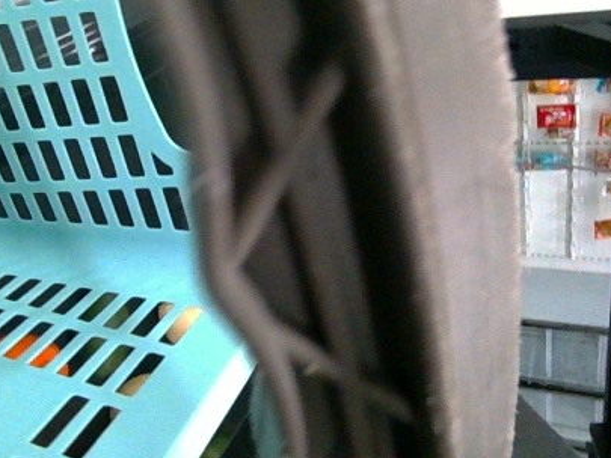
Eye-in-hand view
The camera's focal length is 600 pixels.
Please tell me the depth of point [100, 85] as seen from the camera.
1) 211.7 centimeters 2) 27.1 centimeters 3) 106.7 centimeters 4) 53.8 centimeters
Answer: 2
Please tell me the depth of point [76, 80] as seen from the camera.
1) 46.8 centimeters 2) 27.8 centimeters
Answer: 2
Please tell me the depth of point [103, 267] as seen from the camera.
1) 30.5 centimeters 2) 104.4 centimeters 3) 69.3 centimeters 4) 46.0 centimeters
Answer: 1
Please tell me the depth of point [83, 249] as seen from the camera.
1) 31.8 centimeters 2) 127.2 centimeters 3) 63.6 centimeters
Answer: 1
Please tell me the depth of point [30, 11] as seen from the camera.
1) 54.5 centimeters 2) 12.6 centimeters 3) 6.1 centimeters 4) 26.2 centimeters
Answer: 4
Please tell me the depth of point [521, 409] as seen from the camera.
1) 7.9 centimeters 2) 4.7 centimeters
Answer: 1
